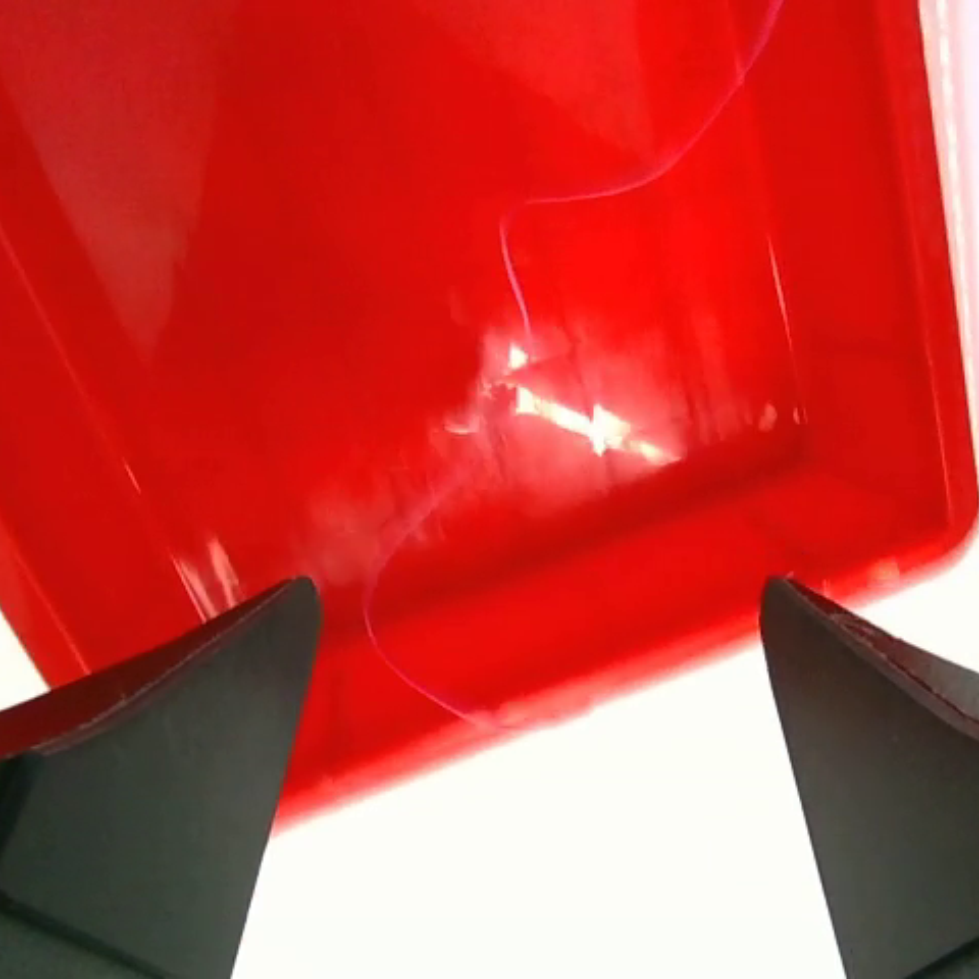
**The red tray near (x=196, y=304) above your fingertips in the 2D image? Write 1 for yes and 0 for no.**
1

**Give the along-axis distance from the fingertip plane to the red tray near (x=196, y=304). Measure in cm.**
13.9 centimeters

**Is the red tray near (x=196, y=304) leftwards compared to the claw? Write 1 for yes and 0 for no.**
1

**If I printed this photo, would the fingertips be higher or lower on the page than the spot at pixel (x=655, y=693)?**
higher

